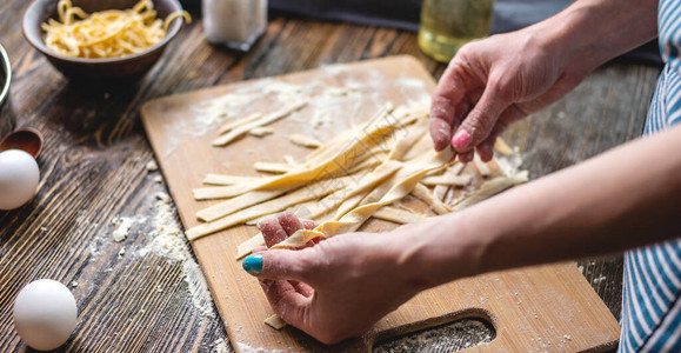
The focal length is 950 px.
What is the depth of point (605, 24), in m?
0.754
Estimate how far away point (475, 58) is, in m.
0.794
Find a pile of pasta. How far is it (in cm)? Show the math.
Position in the image: (346, 179)
Edge pixels: (195, 198), (525, 172)
Size in the image = sqrt((525 - 195)^2 + (198 - 172)^2) = 331 px
Actual size ≈ 27.7 cm
Depth = focal length * actual size / size in the image = 950 * 27.7 / 331 = 79.5 cm
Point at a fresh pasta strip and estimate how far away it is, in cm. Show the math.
Position in the image: (313, 166)
Edge pixels: (198, 199), (412, 121)
Size in the image = sqrt((412 - 198)^2 + (199 - 121)^2) = 228 px
Actual size ≈ 19.2 cm
Depth = focal length * actual size / size in the image = 950 * 19.2 / 228 = 80.0 cm
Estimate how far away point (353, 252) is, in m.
0.623
